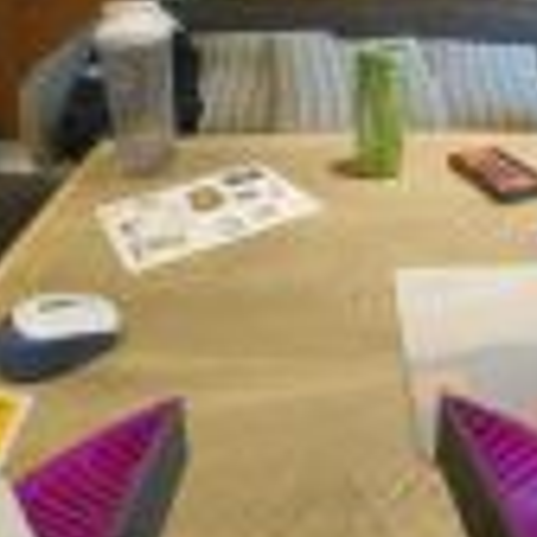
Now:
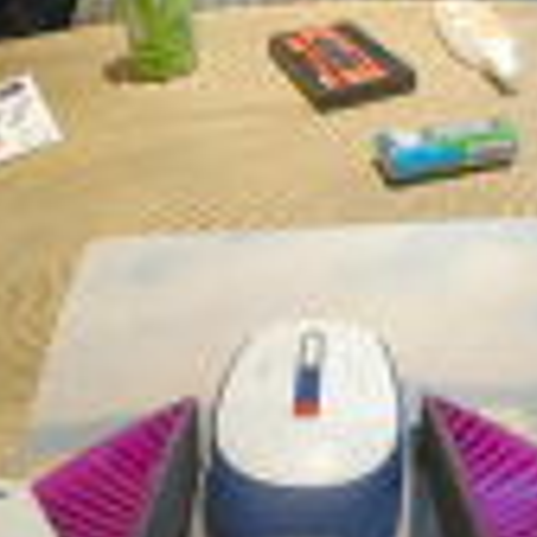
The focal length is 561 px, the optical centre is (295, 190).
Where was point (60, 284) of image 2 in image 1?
[385, 292]
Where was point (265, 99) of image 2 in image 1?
[459, 195]
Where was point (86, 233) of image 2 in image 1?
[387, 266]
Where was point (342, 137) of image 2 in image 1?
[519, 218]
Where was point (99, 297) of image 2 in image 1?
[416, 297]
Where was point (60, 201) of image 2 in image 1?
[353, 248]
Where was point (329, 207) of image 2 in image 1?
[528, 255]
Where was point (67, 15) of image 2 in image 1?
[195, 118]
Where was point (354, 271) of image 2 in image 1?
out of view
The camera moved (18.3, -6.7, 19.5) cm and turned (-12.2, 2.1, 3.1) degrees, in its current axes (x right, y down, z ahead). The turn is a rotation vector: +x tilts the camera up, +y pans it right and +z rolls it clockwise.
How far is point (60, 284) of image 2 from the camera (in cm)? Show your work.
Match in image 1: (385, 292)
Lens distortion: too large to triangulate
Estimated depth ≈ 27.4 cm
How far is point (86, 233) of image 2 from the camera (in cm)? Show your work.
Match in image 1: (387, 266)
Lens distortion: too large to triangulate
Estimated depth ≈ 30.6 cm
